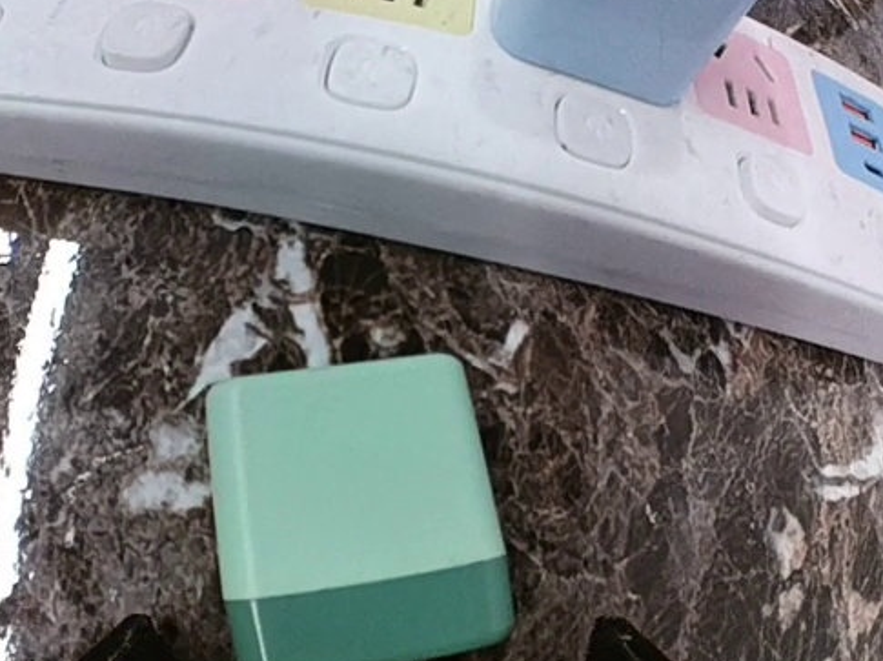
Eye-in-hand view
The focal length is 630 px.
The correct sideways move for the gripper to avoid the long power strip is to the right.
best vertical move in the frame to get closer to the long power strip: up
